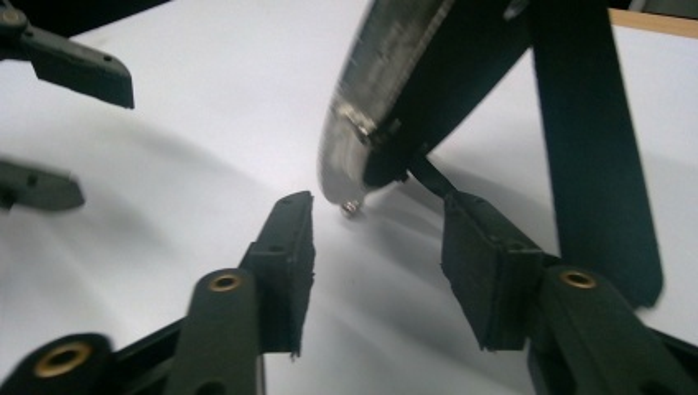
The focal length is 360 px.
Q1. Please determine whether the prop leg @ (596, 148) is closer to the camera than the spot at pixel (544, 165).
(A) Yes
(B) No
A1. (A)

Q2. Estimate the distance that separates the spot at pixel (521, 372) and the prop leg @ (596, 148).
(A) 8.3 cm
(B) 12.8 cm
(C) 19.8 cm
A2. (A)

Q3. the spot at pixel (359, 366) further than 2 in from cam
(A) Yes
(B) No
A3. (A)

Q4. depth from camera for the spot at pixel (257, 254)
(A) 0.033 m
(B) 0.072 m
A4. (B)

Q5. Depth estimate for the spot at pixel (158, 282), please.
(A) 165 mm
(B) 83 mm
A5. (A)

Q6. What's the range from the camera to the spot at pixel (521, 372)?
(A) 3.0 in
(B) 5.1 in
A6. (B)

